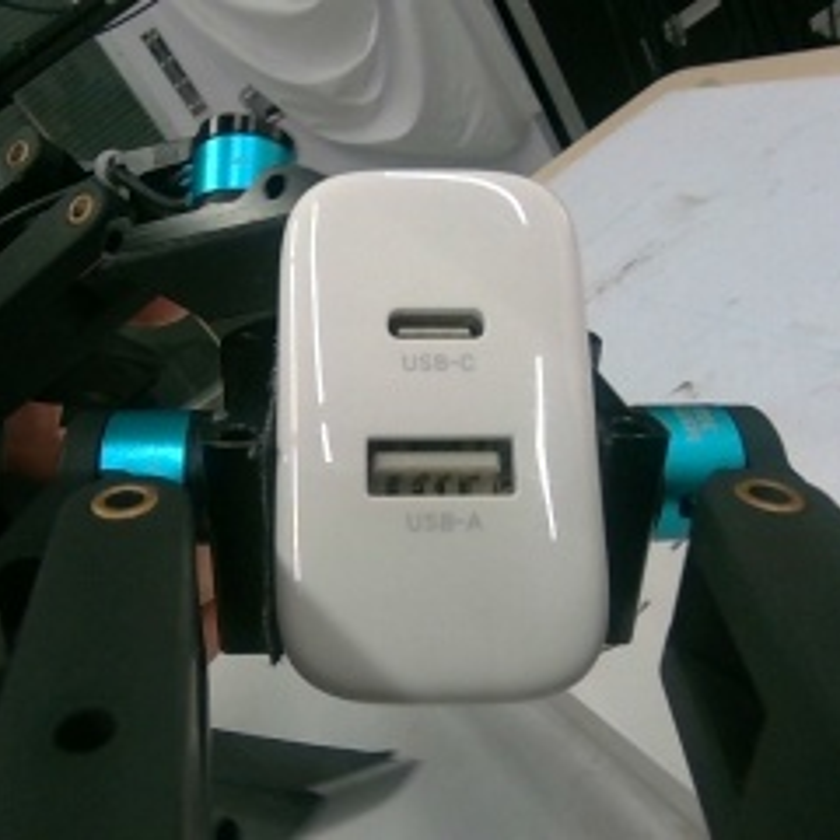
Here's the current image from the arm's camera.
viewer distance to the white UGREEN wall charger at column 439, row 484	84 mm.
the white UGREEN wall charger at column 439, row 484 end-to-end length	59 mm.
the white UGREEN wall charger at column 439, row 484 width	34 mm.
